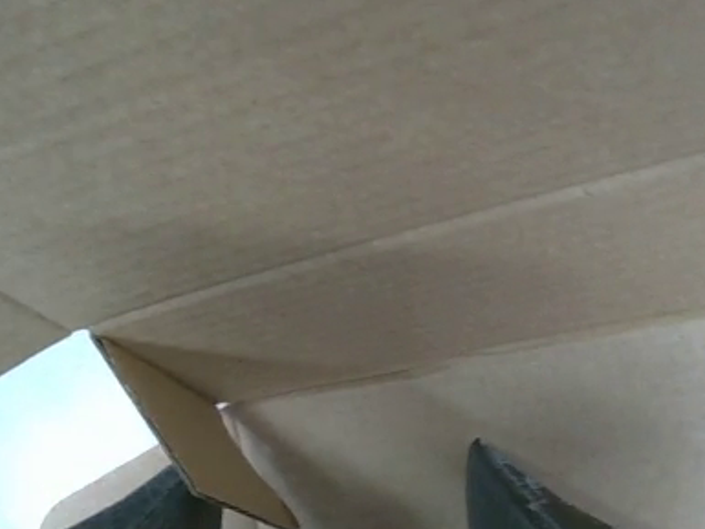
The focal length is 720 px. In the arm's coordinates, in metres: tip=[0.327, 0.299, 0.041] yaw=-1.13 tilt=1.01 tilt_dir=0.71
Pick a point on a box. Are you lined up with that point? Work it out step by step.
Box: at (559, 193)
Spot straight below the gripper: (381, 456)
Gap right in the picture ≈ 0.050 m
Gap up in the picture ≈ 0.037 m
Picture right, in the arm's axes = (cos(yaw), sin(yaw)) = (cos(-1.13), sin(-1.13)) = (0.427, -0.904)
Picture up, in the arm's axes = (-sin(yaw), cos(yaw)) = (0.904, 0.427)
Move = gap right × picture right + gap up × picture up = 0.050 × (0.427, -0.904) + 0.037 × (0.904, 0.427) = (0.055, -0.029) m
Target = tip + move = (0.327, 0.299) + (0.055, -0.029) = (0.382, 0.270) m
Length of the move = √(0.055² + (-0.029)²) = 0.062 m
Lined up (within 0.02 m)? 0.062 ≥ 0.02, so no
